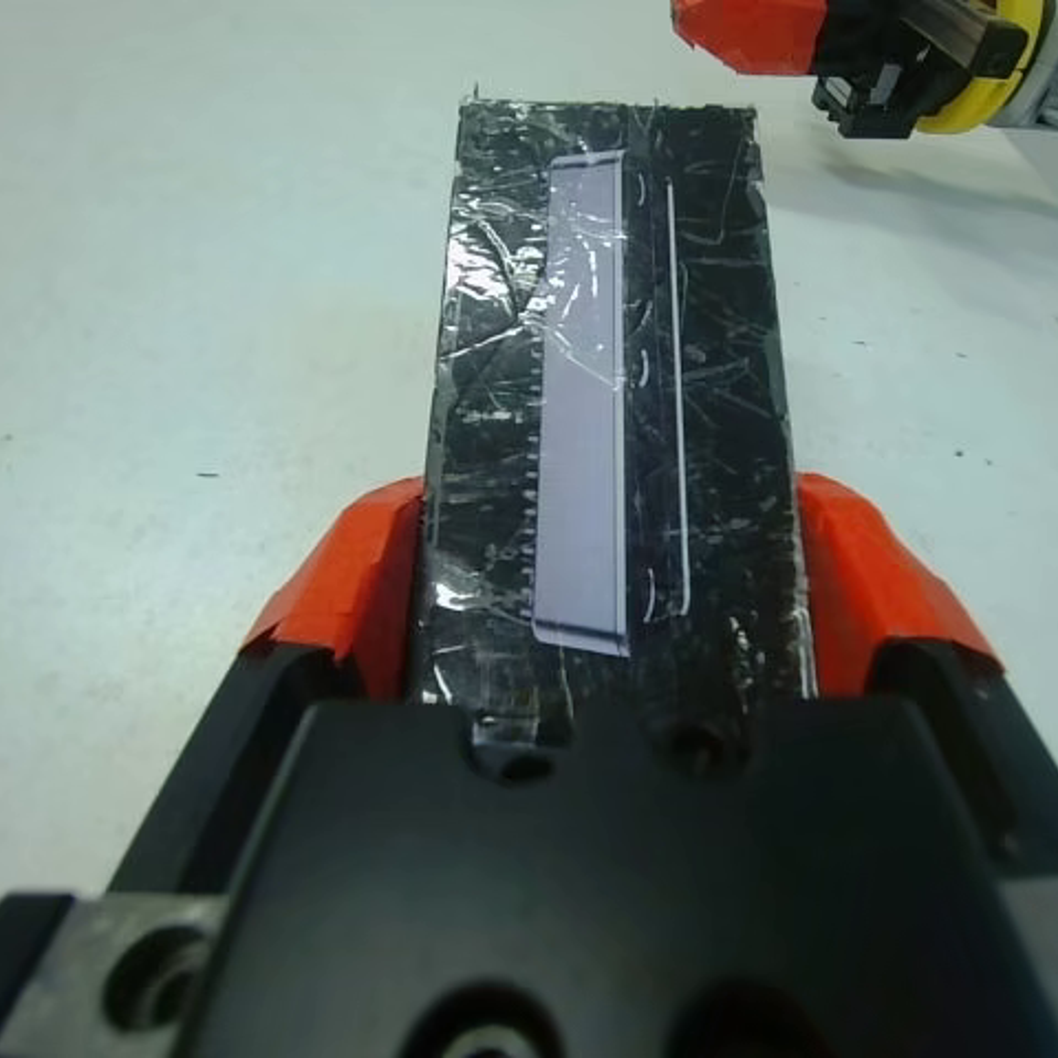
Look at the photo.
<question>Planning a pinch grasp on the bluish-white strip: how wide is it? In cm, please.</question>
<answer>1.4 centimeters</answer>
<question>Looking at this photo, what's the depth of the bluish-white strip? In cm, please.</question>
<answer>11.2 centimeters</answer>
